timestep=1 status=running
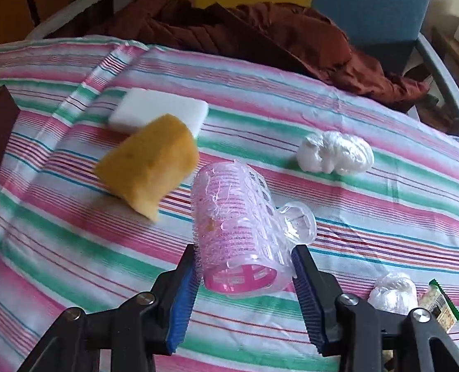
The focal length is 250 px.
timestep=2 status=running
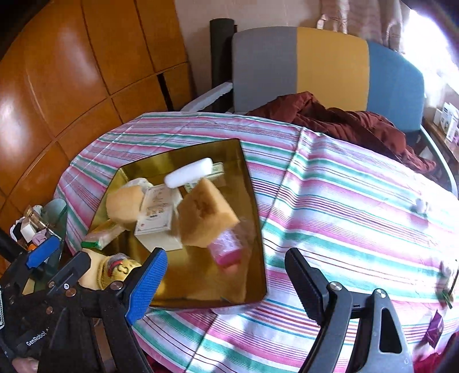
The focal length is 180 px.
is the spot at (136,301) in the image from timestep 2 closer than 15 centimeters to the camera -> yes
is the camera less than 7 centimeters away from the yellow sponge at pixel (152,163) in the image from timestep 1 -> no
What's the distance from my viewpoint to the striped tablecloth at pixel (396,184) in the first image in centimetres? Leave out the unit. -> 24.5
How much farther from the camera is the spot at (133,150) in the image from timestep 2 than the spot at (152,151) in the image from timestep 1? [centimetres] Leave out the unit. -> 31.7
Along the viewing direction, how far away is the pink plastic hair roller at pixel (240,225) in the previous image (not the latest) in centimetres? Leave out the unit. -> 11.0
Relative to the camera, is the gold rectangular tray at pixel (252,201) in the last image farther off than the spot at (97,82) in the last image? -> no
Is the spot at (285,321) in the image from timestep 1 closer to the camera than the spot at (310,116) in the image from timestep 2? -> yes
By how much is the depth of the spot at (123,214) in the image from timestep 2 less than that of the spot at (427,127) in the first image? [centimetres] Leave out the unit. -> 8.6
